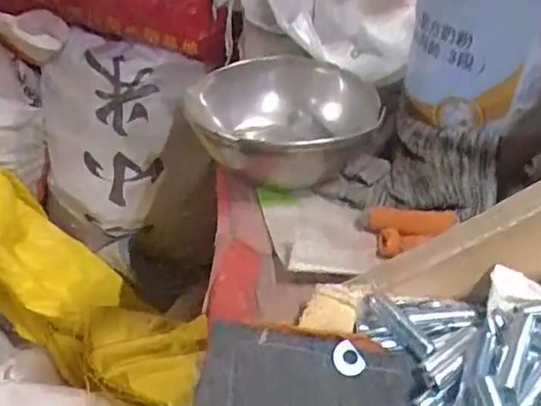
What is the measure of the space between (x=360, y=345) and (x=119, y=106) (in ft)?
2.121

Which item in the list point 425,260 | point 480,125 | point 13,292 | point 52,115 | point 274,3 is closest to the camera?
point 425,260

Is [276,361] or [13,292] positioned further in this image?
[13,292]

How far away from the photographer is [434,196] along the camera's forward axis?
17.82 inches

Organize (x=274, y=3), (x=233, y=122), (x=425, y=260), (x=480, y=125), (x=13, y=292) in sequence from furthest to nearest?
(x=13, y=292) > (x=274, y=3) > (x=233, y=122) > (x=480, y=125) > (x=425, y=260)

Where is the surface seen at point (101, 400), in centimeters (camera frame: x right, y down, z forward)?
(-20.2, 23.5, 69.9)

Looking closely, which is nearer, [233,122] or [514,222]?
[514,222]

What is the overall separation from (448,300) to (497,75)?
190mm

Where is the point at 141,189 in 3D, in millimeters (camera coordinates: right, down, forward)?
(-203, -21, 927)

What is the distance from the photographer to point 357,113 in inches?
20.36

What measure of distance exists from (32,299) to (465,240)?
0.659 m

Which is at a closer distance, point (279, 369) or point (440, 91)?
point (279, 369)

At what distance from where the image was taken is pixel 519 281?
34.3 cm

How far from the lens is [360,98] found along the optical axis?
0.516 meters

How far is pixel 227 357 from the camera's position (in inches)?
12.27

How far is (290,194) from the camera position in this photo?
1.549 feet

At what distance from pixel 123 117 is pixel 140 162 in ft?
0.237

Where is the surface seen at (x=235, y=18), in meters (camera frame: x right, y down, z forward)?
(-0.047, -0.246, 0.787)

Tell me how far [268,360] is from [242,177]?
17.7cm

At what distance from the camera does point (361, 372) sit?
32.2 centimetres

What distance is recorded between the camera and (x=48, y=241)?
0.869 meters

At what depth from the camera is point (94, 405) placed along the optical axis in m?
0.685

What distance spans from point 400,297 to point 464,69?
19.8cm
